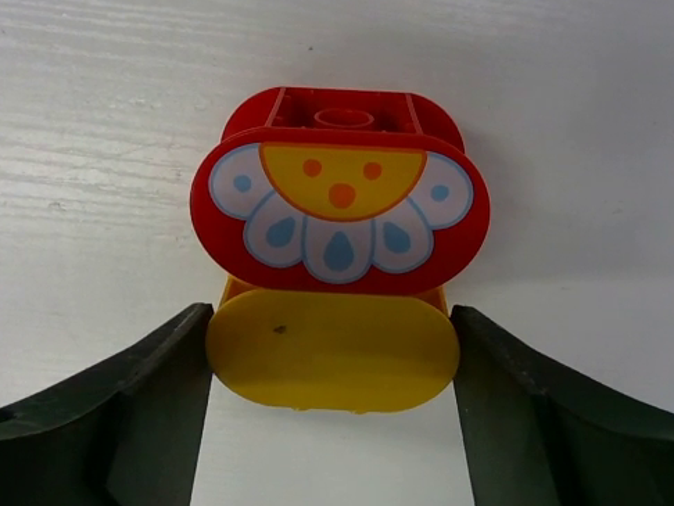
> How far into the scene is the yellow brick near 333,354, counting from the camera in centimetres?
12.7
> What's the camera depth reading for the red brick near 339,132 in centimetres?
10.6
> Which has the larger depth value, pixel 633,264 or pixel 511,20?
pixel 633,264
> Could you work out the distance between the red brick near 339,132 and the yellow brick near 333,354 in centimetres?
5.2
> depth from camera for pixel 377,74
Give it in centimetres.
13.0
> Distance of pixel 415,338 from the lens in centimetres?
12.5
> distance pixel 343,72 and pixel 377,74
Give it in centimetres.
0.8
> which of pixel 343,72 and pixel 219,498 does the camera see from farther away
pixel 219,498
